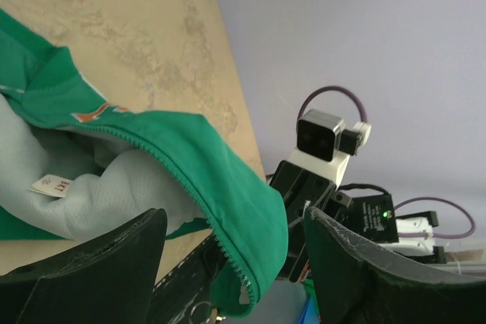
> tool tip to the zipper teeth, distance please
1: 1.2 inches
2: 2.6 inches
1
